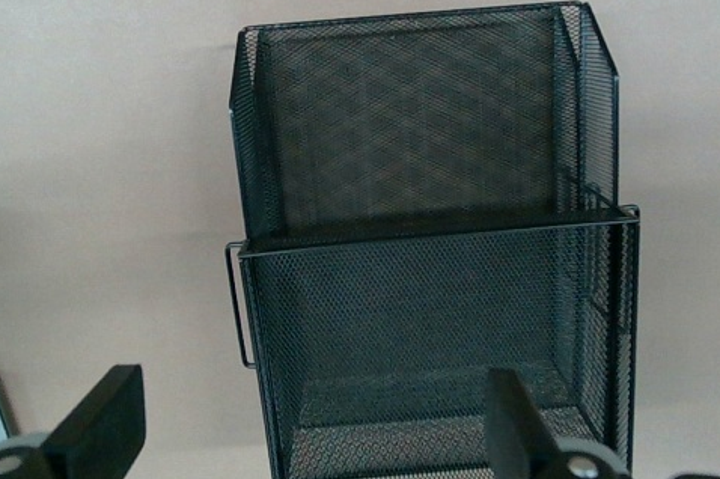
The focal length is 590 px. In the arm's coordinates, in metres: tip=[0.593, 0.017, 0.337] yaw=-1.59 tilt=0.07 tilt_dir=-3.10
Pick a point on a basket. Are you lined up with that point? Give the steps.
Basket: at (440, 235)
Where the gripper would land: (340, 166)
Gap right in the image ≈ 0.061 m
Gap up in the image ≈ -0.015 m
Image right, in the arm's axes = (cos(yaw), sin(yaw)) = (cos(-1.59), sin(-1.59)) = (-0.019, -1.000)
Image up, in the arm's axes = (-sin(yaw), cos(yaw)) = (1.000, -0.019)
Move = gap right × image right + gap up × image up = 0.061 × (-0.019, -1.000) + (-0.015) × (1.000, -0.019) = (-0.016, -0.061) m
New position = tip + move = (0.593, 0.017) + (-0.016, -0.061) = (0.577, -0.044) m
Distance to move = √((-0.016)² + (-0.061)²) = 0.063 m
Lined up (within 0.02 m)? 0.063 ≥ 0.02, so no
